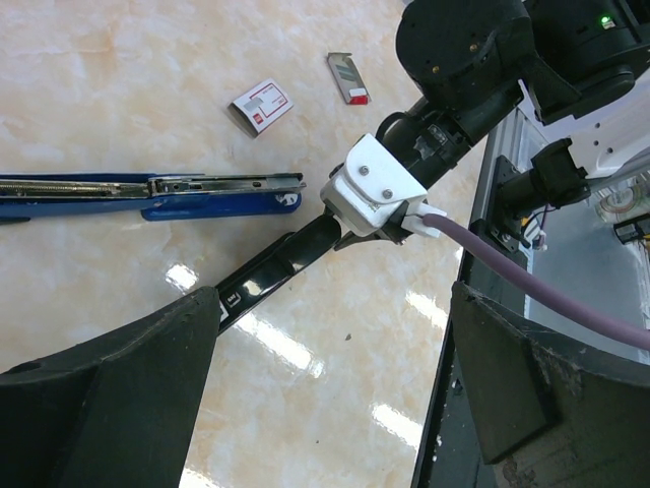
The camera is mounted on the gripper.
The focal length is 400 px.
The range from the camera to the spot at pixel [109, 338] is 10 centimetres.
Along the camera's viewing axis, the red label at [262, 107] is 41 centimetres out.
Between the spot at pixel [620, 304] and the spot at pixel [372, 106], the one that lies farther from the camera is the spot at pixel [620, 304].
